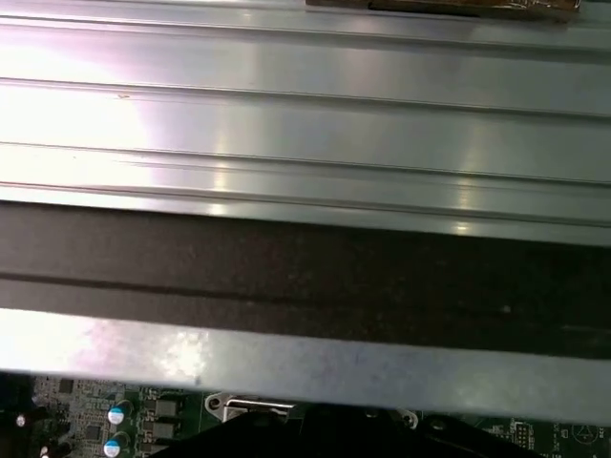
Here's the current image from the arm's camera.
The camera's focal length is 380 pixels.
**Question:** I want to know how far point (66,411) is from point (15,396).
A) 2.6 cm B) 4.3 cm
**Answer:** A

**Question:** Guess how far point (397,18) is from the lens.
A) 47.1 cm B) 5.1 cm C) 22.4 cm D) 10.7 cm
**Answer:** C

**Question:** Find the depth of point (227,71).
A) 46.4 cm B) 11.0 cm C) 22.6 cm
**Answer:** C

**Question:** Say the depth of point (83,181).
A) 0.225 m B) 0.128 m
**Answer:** A

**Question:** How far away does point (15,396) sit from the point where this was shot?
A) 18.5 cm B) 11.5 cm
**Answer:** A

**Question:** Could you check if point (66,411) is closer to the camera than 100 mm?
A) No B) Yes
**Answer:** A

